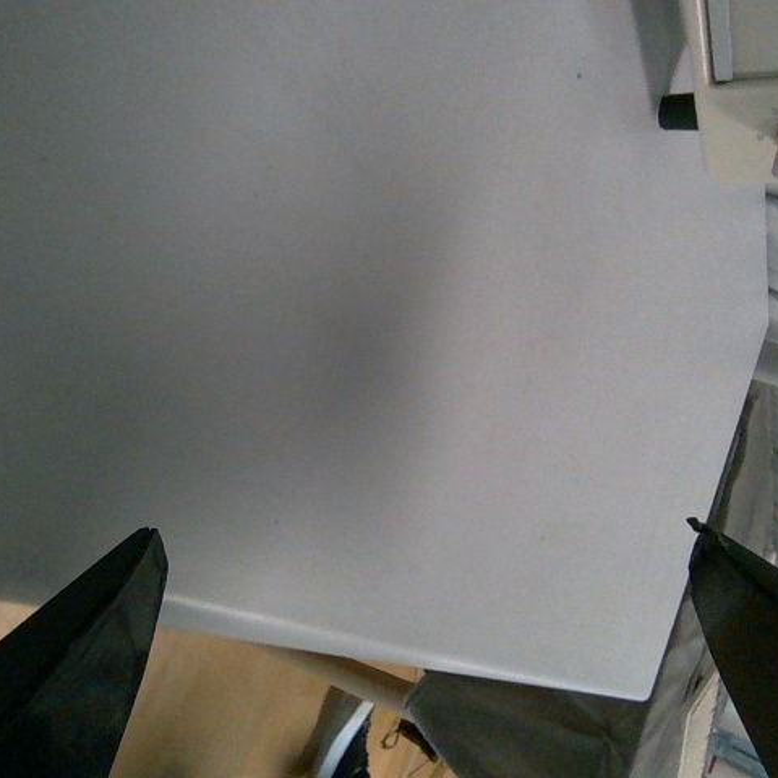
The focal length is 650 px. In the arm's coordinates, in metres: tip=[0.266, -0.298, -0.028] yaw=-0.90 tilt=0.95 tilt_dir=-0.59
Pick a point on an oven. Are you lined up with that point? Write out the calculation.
Oven: at (738, 130)
Spot straight below the gripper: (170, 449)
Gap right in the image ≈ 0.280 m
Gap up in the image ≈ 0.091 m
Image right, in the arm's axes = (cos(yaw), sin(yaw)) = (cos(-0.90), sin(-0.90)) = (0.622, -0.783)
Image up, in the arm's axes = (-sin(yaw), cos(yaw)) = (0.783, 0.622)
Move = gap right * image right + gap up * image up = 0.280 * (0.622, -0.783) + 0.091 * (0.783, 0.622) = (0.245, -0.163) m
New position = tip + move = (0.266, -0.298) + (0.245, -0.163) = (0.511, -0.461) m
Length of the move = sqrt(0.245^2 + (-0.163)^2) = 0.294 m
Lined up (within 0.02 m)? 0.294 >= 0.02, so no
